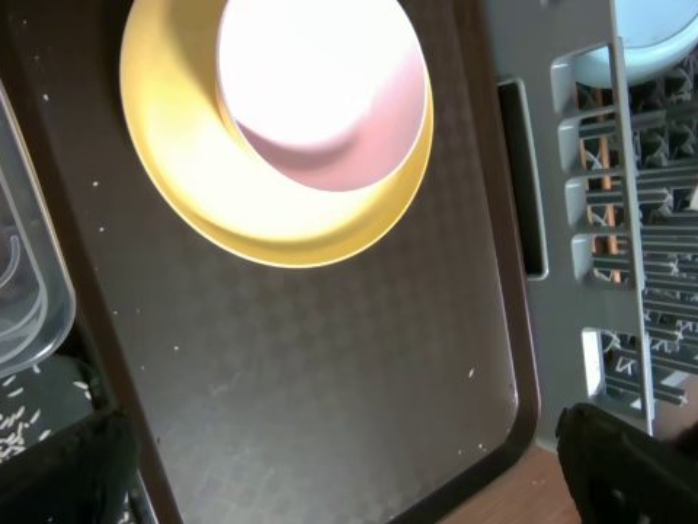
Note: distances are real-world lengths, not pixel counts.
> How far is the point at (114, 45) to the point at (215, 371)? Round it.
0.18 meters
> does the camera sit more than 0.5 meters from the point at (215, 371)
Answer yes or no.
no
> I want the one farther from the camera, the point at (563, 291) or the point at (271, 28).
the point at (563, 291)
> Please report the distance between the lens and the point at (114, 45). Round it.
0.23 meters
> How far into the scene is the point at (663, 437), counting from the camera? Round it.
0.53 meters
